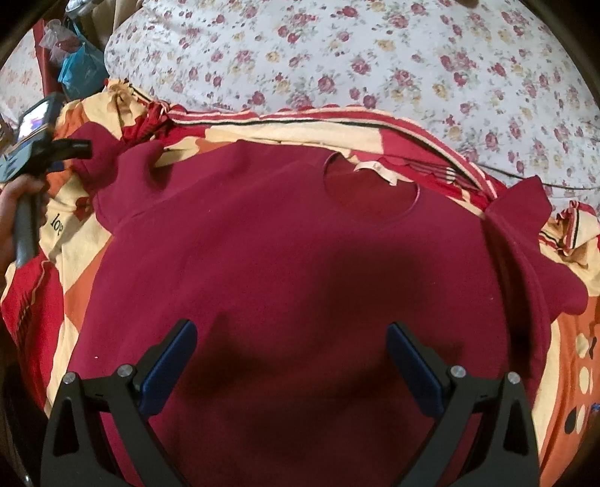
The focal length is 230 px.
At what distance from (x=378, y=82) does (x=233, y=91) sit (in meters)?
0.23

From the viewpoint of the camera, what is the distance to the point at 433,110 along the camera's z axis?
220 millimetres

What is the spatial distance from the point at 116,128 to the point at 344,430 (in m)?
0.55

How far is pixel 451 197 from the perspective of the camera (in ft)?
0.73

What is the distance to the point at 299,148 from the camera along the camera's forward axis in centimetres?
24.6

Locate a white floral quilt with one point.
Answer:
(375, 60)

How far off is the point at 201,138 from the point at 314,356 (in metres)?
0.33

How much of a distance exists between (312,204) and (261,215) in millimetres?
44

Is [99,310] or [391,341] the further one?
[99,310]

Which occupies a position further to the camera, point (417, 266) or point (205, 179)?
point (205, 179)

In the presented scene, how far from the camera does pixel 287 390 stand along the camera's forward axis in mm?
108

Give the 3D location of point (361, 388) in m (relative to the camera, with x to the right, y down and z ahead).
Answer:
(0.039, 0.072, 0.106)

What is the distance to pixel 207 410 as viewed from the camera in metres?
0.10

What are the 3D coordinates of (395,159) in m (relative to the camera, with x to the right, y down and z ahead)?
(0.135, -0.124, 0.254)

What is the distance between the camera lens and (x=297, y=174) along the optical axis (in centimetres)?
21.4

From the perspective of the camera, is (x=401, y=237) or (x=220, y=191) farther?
(x=220, y=191)

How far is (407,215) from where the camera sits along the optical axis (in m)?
0.19

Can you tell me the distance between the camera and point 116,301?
0.429ft
